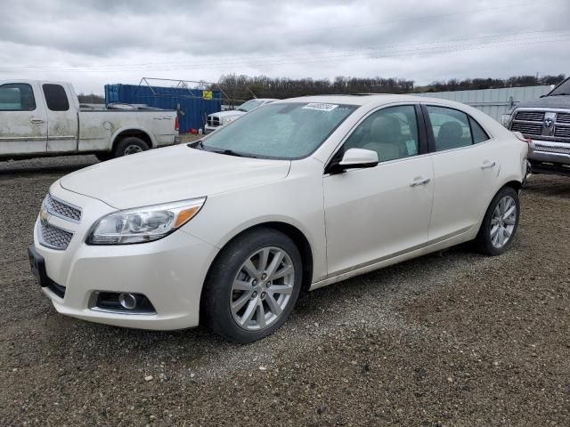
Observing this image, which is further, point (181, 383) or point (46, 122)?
point (46, 122)

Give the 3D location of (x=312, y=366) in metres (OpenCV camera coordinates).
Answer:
(0.16, 0.93, 2.99)

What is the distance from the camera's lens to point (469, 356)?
10.3ft

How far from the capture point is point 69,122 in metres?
9.64

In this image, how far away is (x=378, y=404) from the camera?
2658 mm

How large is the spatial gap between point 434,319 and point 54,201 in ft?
9.08

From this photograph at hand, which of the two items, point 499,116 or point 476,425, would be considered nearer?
point 476,425

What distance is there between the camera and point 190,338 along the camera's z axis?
328cm

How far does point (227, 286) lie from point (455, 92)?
22.2 m

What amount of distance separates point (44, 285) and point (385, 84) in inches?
809

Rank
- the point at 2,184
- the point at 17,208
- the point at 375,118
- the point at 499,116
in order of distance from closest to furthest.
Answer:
the point at 375,118
the point at 17,208
the point at 2,184
the point at 499,116

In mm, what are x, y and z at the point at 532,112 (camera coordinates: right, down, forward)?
(4409, -1803, 8789)

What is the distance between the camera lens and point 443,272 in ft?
15.1

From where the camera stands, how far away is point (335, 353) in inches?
123

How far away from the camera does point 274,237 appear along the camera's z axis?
3.13 metres

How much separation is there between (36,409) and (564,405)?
2.81 metres

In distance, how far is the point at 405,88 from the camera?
23844mm

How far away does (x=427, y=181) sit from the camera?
4.03m

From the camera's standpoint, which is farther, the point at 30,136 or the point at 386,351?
the point at 30,136

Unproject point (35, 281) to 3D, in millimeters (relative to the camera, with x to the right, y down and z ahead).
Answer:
(-2104, 574, 4148)

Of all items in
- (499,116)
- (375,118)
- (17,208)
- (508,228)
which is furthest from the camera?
(499,116)

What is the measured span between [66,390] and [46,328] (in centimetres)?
83

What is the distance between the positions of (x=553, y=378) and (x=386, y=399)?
106 cm
